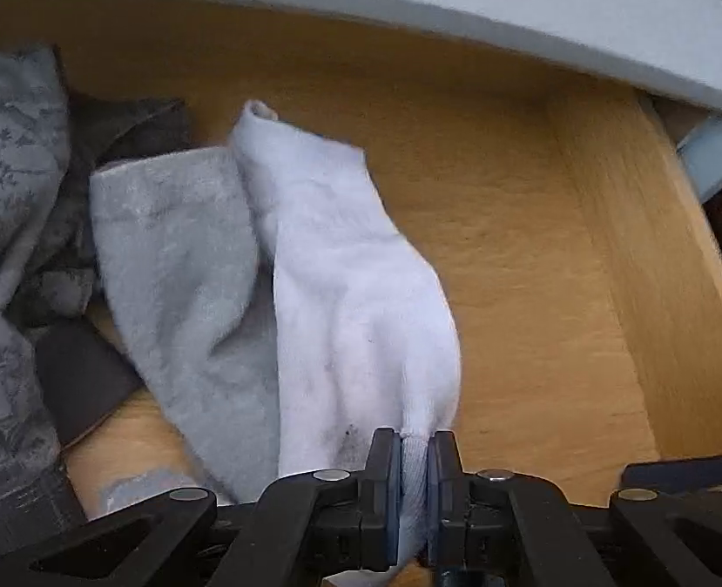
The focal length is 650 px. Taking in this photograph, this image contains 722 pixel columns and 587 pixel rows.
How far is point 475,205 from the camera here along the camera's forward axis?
32.3cm

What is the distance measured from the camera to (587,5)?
21.2cm

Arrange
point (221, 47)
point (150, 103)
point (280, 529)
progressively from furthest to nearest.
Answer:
point (221, 47)
point (150, 103)
point (280, 529)

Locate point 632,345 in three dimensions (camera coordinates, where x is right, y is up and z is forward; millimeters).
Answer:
(140, -27, 320)

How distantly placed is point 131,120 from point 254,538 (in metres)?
0.199

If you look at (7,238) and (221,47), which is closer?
(7,238)

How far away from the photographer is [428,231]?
0.305m

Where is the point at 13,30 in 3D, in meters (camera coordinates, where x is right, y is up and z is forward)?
(-0.158, 0.117, 0.249)

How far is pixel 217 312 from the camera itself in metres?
0.202

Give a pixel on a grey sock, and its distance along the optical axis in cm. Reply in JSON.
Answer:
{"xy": [185, 276], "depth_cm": 20.1}

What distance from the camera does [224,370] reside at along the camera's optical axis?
20.2cm

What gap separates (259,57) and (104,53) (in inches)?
3.03

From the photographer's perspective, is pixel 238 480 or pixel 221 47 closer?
pixel 238 480

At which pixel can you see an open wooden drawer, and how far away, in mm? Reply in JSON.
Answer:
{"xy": [604, 259], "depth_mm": 336}

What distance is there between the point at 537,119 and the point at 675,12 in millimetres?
127

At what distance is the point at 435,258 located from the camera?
0.299 meters

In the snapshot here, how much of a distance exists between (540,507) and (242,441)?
12.1 cm

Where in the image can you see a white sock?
(352,295)

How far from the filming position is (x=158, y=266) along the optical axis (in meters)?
0.197

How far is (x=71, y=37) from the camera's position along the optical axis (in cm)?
26.5
